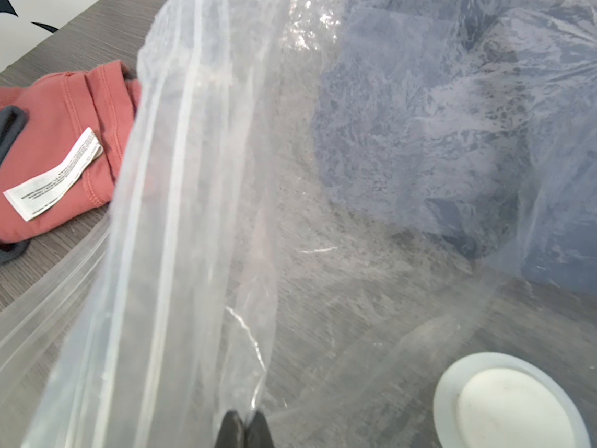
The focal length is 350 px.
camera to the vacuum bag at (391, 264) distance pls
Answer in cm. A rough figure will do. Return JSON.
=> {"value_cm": 21}
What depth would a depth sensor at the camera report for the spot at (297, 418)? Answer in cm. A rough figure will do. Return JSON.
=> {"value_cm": 17}
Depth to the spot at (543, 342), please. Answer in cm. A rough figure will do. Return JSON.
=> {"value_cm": 18}
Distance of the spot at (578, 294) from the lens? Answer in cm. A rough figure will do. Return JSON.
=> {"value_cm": 19}
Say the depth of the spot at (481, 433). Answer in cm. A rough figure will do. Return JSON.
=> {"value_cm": 16}
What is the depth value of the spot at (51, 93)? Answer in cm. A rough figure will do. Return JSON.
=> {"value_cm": 24}
